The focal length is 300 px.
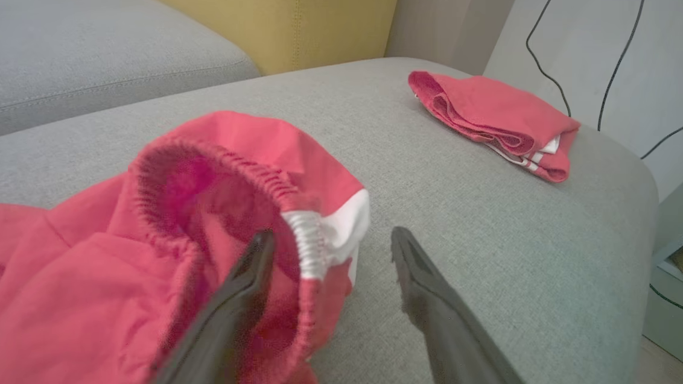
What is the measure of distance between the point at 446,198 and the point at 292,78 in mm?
269

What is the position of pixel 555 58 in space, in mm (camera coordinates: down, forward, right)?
(-343, 753, 548)

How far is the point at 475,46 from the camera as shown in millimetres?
724

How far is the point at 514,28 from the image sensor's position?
30.75 inches

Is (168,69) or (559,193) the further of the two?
(168,69)

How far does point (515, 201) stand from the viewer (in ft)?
0.871

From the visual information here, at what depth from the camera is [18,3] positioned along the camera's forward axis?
57.5 cm

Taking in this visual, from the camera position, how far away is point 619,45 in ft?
2.168

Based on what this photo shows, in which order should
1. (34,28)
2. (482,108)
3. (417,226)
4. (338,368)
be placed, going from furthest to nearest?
(34,28) → (482,108) → (417,226) → (338,368)

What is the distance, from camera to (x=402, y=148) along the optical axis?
28.7cm

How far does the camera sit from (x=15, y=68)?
37.4cm

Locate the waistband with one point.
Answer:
[306, 234]

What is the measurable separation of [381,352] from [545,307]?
124 mm

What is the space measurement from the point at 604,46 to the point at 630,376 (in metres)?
0.797

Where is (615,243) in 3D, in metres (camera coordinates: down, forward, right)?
(0.046, 0.264, 0.245)

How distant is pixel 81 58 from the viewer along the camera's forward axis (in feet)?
1.375

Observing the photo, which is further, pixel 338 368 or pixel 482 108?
pixel 482 108

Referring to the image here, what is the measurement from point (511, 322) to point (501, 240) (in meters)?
0.064
